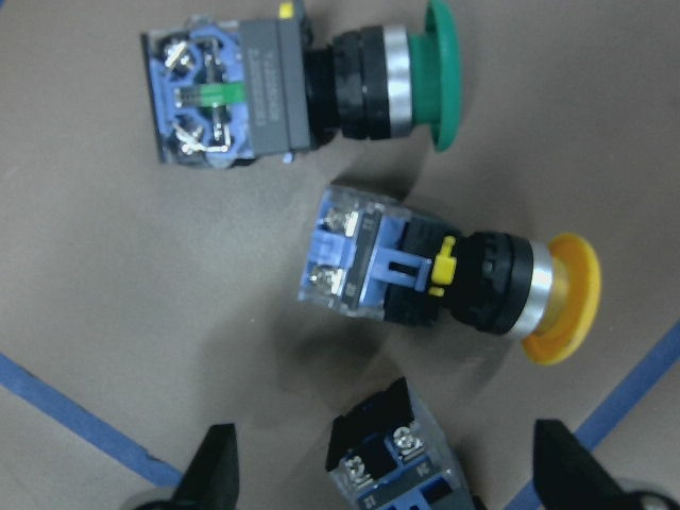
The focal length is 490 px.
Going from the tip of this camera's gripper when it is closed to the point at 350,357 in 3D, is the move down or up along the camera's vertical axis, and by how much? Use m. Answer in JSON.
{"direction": "up", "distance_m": 0.023}

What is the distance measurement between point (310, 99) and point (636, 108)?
10.3 cm

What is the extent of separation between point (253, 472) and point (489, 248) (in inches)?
4.50

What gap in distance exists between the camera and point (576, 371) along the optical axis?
0.555 feet

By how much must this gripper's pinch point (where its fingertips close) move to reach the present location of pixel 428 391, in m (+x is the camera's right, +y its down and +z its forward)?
(0.017, -0.011, 0.010)

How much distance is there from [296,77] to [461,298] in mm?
72

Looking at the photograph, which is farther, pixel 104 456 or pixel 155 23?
pixel 104 456

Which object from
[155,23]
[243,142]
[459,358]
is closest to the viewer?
[243,142]

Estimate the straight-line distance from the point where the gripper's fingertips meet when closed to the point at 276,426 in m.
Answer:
0.037

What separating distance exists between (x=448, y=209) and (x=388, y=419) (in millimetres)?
68

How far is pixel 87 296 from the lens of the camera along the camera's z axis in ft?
0.532

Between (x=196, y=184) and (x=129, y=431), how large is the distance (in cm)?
9.0

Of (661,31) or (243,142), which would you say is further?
(661,31)

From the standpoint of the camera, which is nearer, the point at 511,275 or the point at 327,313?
the point at 511,275

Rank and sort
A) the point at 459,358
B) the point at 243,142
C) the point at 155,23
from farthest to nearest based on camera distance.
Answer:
the point at 459,358 > the point at 155,23 > the point at 243,142

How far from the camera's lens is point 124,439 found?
17.2cm

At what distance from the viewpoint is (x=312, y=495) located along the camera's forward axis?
177 mm

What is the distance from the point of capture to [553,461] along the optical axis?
0.434 feet

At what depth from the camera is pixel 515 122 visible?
6.01 inches

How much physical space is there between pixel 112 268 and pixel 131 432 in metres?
0.059

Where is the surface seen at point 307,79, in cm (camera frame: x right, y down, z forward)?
(-0.9, -4.5, 12.4)

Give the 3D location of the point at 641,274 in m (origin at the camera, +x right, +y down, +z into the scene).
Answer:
(0.099, 0.006, 0.163)

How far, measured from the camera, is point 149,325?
164 mm

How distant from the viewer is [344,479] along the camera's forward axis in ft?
0.469

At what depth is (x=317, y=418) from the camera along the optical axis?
0.563 ft

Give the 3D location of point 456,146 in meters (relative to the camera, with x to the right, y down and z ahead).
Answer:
(0.035, -0.035, 0.154)

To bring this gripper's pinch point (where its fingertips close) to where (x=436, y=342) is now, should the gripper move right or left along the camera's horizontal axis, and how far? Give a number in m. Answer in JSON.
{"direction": "right", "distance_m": 0.019}
